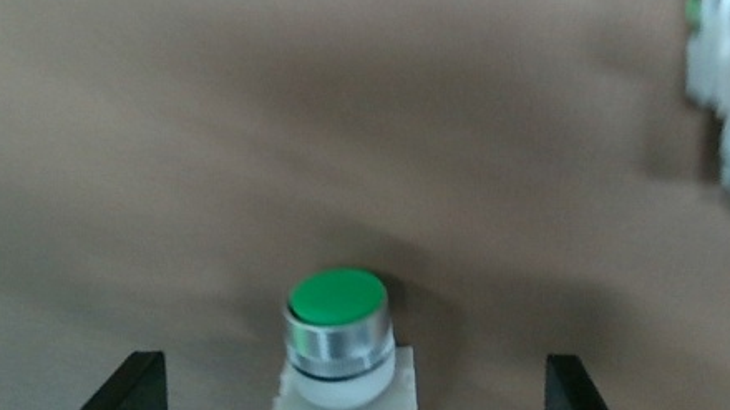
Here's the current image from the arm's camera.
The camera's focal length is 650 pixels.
Prompt: How far away is the green button at (x=339, y=296) from the hand's fingertips?
[A] 7.4 cm
[B] 1.9 cm
[C] 4.7 cm
[D] 3.0 cm
Response: B

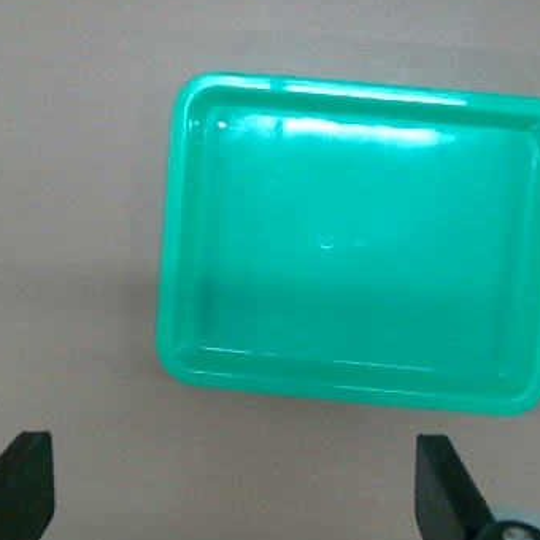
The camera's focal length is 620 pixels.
Prompt: How far away is the green tray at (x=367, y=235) from the hand's fingertips?
[A] 62.7 cm
[B] 14.4 cm
[C] 23.5 cm
[D] 38.4 cm
Response: D

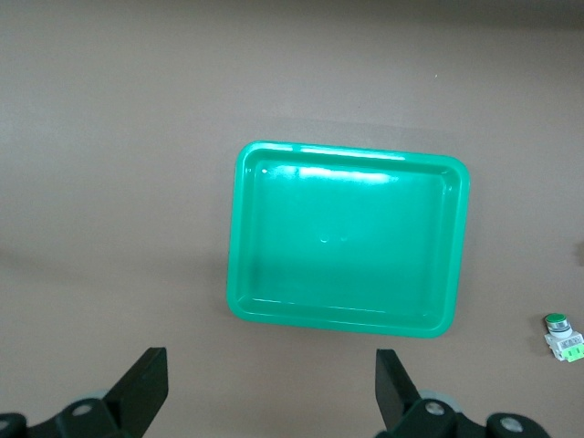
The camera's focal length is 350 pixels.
Prompt: How far away is the green tray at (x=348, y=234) from the hand's fingertips?
[A] 111.3 cm
[B] 38.4 cm
[C] 54.7 cm
[D] 78.0 cm
Response: B

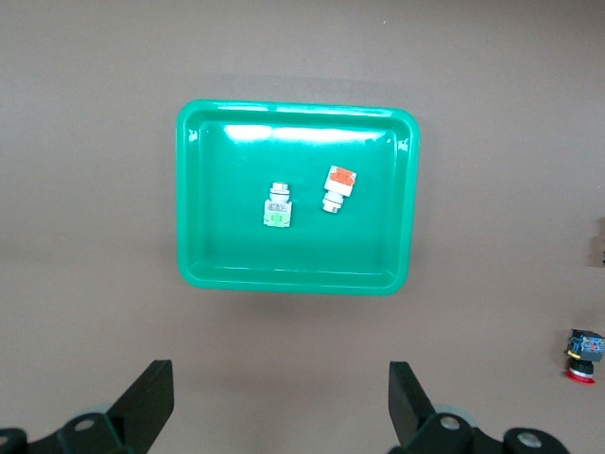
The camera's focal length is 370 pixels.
Prompt: How far away is the green tray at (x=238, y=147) from the hand's fingertips?
[A] 86.9 cm
[B] 380.6 cm
[C] 41.5 cm
[D] 181.8 cm
Response: C

